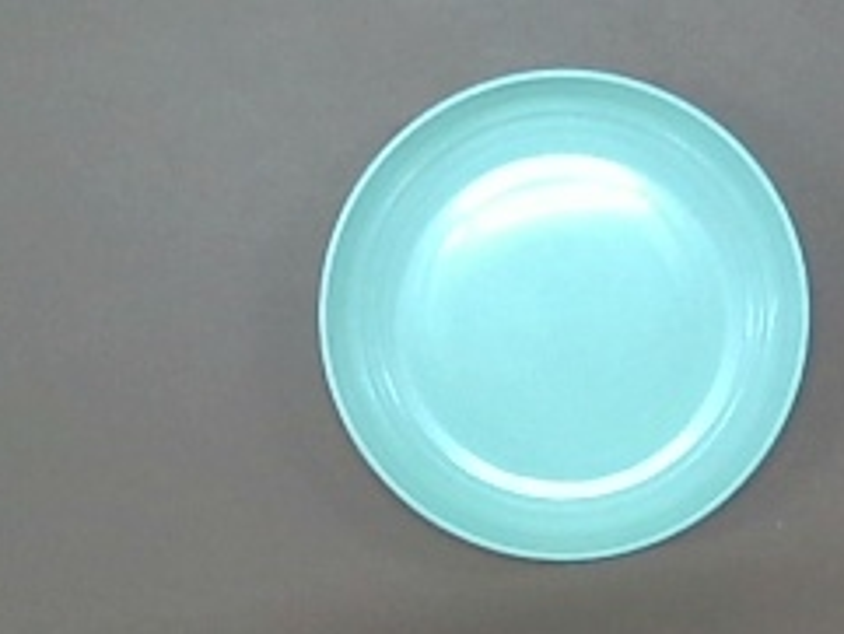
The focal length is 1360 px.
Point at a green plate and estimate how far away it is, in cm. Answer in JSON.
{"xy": [562, 295], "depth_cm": 56.4}
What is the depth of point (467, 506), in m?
0.57
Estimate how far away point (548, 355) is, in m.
0.57
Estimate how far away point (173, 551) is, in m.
0.58
